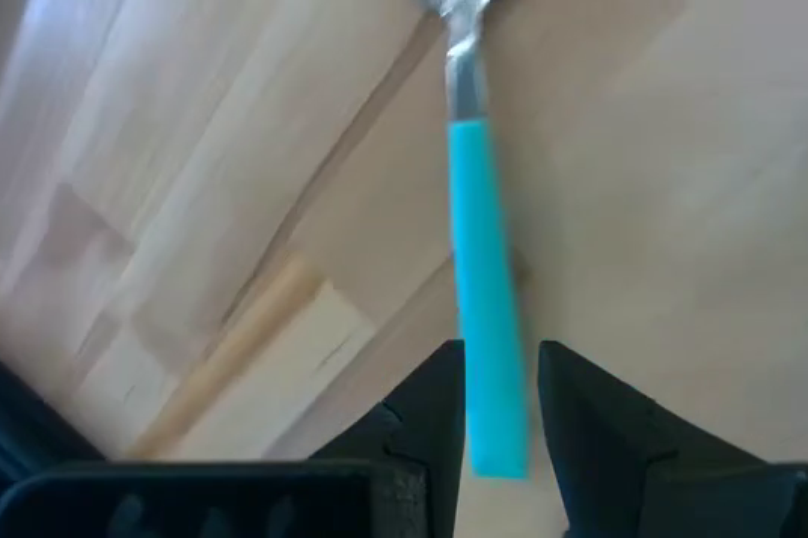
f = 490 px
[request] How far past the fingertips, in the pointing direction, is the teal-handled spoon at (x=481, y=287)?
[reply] 3.0 centimeters
